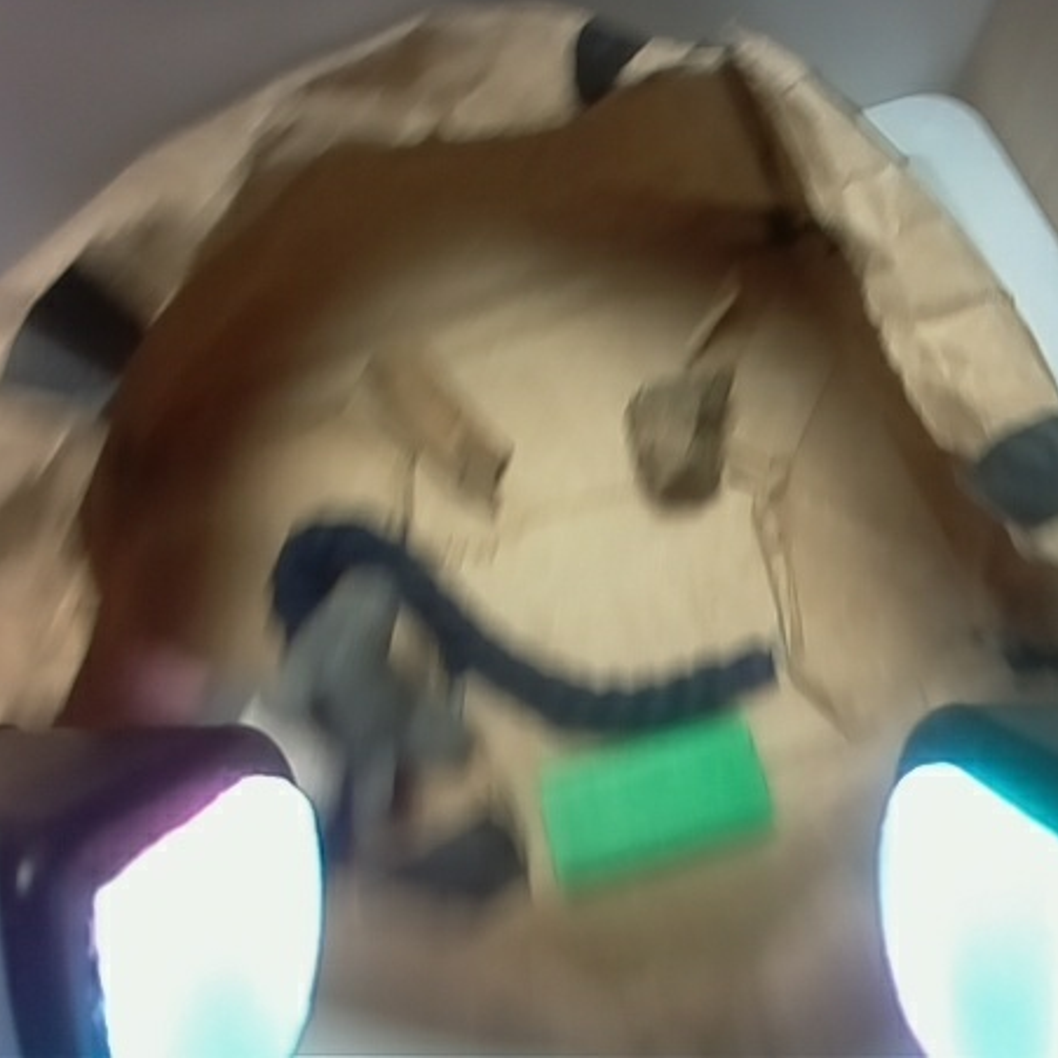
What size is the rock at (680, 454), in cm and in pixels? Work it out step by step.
Real size ≈ 4.2 cm
Edge pixels: (680, 374), (680, 507)
Apparent size = 507 − 374 = 133 px
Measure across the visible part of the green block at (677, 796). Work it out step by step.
Real size ≈ 6.0 cm
Edge pixels: (548, 833), (765, 771)
Apparent size = √((765 − 548)² + (833 − 771)²) = 226 px
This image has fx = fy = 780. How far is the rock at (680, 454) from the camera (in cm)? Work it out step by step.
Depth = focal length × real size ÷ apparent size = 780 × 4.2 ÷ 133 = 24.6 cm
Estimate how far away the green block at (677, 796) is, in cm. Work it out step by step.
Depth = focal length × real size ÷ apparent size = 780 × 6.0 ÷ 226 = 20.7 cm
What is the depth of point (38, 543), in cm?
15.9
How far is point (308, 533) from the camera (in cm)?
23.3
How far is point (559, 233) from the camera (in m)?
0.265
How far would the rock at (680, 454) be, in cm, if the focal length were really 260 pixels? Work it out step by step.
Depth = focal length × real size ÷ apparent size = 260 × 4.2 ÷ 133 = 8.2 cm
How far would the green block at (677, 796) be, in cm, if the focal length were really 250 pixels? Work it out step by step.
Depth = focal length × real size ÷ apparent size = 250 × 6.0 ÷ 226 = 6.6 cm
